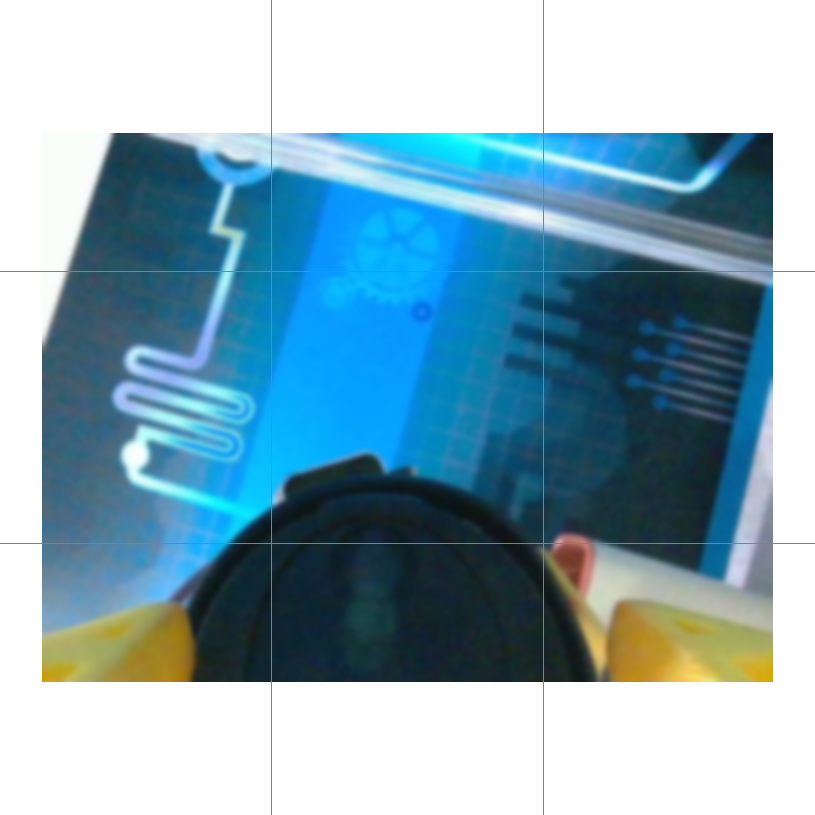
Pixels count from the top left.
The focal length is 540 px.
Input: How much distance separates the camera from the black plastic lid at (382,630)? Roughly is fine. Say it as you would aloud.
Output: Ten centimetres.
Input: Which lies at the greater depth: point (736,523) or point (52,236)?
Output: Point (52,236).
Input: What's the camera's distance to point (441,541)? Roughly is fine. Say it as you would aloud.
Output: Ten centimetres.
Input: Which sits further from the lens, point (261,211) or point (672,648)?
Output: Point (261,211).
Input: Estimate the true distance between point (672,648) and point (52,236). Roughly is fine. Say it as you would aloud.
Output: Two hundred four centimetres.
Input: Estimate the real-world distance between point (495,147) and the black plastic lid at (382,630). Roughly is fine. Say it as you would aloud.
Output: Sixty-nine centimetres.
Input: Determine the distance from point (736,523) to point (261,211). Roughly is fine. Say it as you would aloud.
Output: Seventy-four centimetres.
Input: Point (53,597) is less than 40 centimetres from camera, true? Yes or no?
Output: No.
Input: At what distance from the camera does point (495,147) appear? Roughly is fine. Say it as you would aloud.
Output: Sixty-eight centimetres.
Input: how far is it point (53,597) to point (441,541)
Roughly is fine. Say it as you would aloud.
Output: Eighty-one centimetres.
